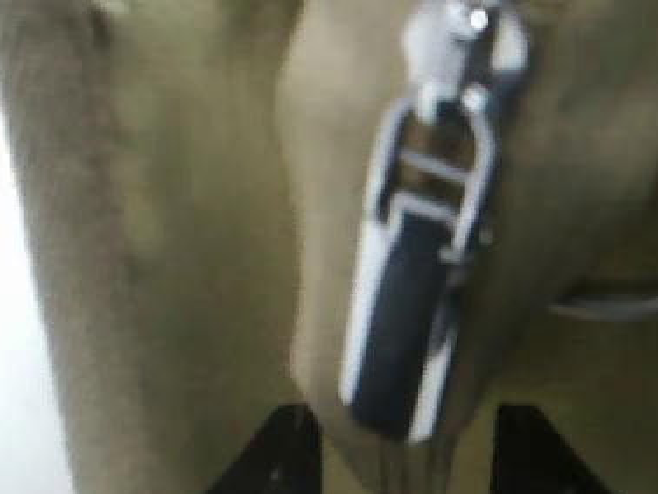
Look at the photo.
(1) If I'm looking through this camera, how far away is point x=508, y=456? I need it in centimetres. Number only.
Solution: 10.2
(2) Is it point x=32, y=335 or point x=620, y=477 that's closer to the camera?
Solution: point x=620, y=477
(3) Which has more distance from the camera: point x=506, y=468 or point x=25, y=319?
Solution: point x=25, y=319
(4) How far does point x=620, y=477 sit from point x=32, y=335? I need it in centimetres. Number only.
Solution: 16.5
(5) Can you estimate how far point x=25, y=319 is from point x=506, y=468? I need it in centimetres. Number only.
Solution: 17.2
